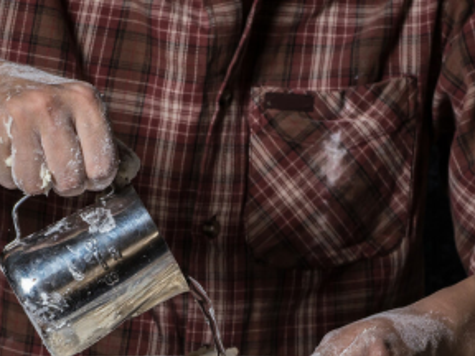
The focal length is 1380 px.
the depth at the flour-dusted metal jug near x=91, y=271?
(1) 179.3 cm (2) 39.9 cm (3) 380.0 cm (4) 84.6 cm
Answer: (4) 84.6 cm
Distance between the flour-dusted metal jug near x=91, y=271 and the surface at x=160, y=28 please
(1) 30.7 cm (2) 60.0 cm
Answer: (1) 30.7 cm
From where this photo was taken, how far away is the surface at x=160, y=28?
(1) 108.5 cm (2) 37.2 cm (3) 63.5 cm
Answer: (1) 108.5 cm
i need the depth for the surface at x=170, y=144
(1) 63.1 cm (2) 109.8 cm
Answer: (2) 109.8 cm
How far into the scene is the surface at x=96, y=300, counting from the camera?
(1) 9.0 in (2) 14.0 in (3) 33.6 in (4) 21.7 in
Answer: (3) 33.6 in
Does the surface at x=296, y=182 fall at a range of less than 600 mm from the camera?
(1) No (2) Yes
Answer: (1) No
